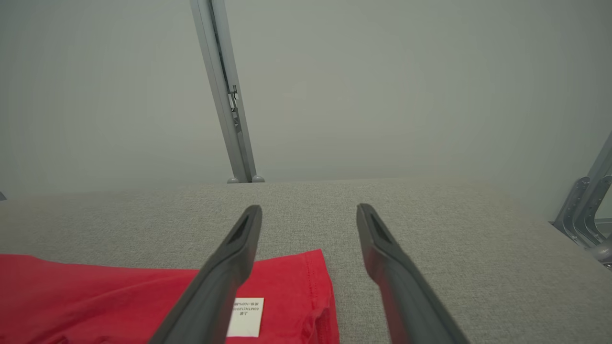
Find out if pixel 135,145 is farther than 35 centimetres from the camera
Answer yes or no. Yes.
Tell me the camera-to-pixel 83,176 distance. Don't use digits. Seventy-eight centimetres.
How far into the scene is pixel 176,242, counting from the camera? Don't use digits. Twenty-eight centimetres.
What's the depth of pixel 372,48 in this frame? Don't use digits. Fifty-four centimetres.
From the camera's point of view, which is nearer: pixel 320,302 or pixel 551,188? Pixel 320,302.
